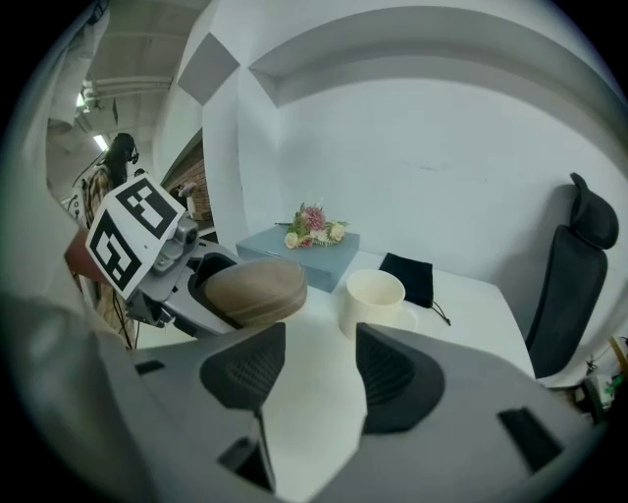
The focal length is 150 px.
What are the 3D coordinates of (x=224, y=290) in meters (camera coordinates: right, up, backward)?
(-0.096, -0.043, -0.138)

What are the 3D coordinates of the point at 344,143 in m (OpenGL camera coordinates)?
(0.096, 0.355, -0.431)

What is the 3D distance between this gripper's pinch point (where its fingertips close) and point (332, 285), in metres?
0.21

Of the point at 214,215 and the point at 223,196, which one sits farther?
the point at 214,215

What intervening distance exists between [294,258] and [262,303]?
20.7 centimetres

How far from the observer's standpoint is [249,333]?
0.07m

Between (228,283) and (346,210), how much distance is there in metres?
0.46

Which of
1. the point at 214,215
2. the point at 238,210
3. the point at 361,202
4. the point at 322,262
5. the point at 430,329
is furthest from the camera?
the point at 214,215

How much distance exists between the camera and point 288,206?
655 mm

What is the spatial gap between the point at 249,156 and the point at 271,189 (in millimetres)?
162

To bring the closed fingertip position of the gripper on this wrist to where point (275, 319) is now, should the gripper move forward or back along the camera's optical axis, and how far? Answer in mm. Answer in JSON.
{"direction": "forward", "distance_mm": 37}

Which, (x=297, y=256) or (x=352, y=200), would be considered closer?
(x=297, y=256)

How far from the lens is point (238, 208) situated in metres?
0.56

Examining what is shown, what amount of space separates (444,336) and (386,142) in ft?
1.67

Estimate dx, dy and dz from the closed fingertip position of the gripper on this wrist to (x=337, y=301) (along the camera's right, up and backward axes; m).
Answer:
(0.050, -0.054, -0.191)

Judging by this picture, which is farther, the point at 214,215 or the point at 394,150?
the point at 214,215

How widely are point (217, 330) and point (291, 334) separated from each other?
0.468 feet

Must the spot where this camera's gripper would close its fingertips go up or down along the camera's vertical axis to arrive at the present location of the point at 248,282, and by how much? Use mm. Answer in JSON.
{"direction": "up", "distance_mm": 19}

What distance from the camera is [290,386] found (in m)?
0.15

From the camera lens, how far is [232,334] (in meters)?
0.07

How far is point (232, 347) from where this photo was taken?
54 millimetres

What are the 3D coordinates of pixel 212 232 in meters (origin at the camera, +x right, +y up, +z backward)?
(-0.825, 0.138, -1.035)

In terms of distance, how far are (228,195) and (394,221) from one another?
26.63 inches

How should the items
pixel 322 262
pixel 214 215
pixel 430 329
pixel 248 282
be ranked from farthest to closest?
pixel 214 215 > pixel 322 262 > pixel 430 329 > pixel 248 282

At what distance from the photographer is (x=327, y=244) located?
0.40 m

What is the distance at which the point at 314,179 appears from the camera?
1.767ft

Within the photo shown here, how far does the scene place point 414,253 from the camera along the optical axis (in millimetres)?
439
